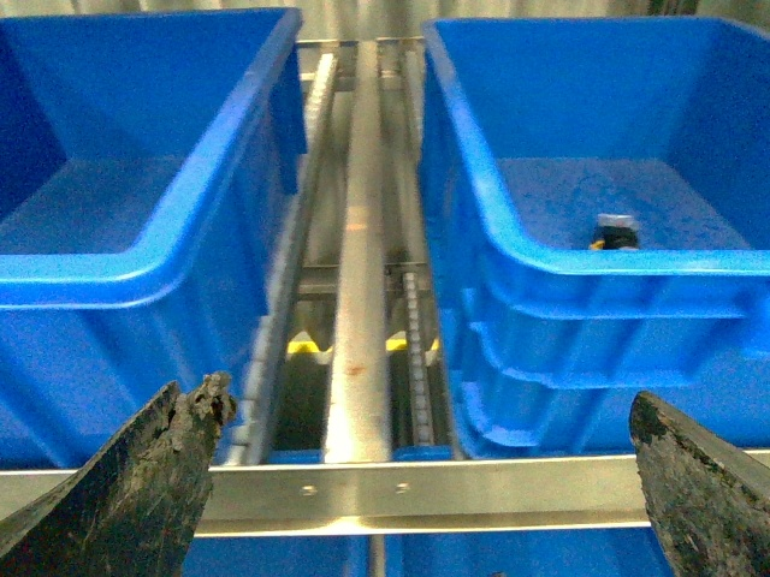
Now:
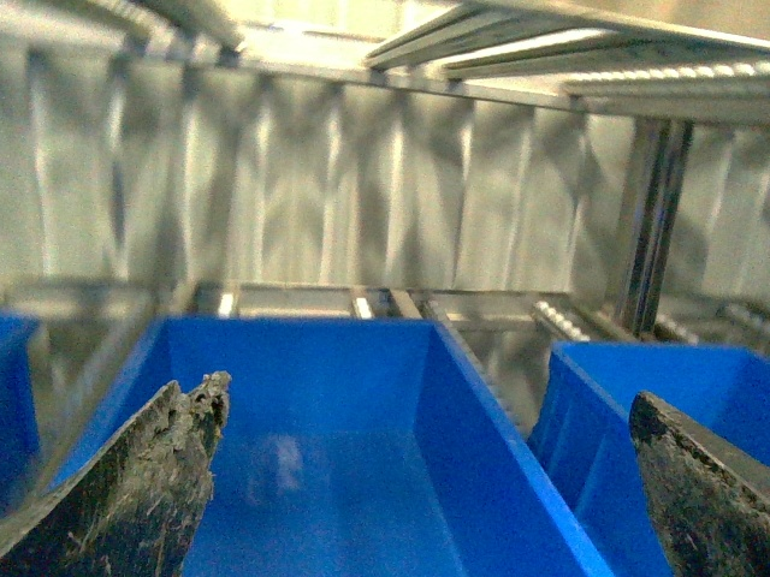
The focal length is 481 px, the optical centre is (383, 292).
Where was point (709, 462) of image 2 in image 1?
on the gripper
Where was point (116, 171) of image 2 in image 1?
out of view
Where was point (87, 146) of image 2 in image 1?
out of view
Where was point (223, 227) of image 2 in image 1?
out of view
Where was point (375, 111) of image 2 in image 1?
out of view
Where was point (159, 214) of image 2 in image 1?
out of view
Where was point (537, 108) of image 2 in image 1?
out of view
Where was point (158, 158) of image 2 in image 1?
out of view
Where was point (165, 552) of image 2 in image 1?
on the gripper
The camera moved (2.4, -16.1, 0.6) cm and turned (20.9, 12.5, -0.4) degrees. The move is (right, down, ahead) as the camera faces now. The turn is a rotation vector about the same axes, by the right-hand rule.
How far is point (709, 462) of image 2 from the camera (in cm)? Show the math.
Same point in image 1: it moves with the camera, so can't triangulate
Depth by eye ≈ 7.6 cm
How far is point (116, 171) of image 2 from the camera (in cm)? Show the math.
Same point in image 1: out of view, so can't triangulate
Depth by eye ≈ 89.0 cm
